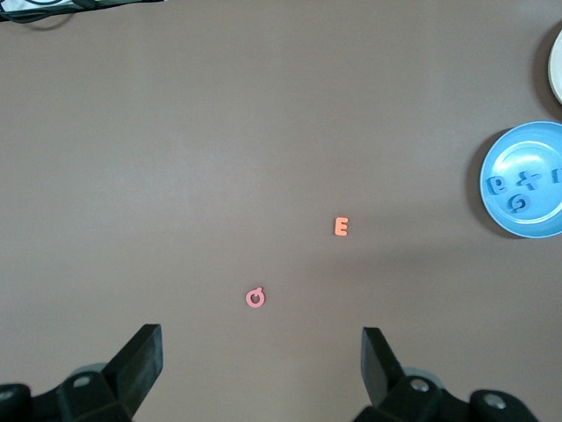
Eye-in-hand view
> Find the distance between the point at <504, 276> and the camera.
61.1 centimeters
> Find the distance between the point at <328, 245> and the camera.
61.5 centimeters
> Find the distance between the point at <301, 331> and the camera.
62.5 centimeters
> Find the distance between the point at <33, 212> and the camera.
62.5 centimeters
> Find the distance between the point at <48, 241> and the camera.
62.8 centimeters
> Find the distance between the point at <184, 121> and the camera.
61.0 centimeters
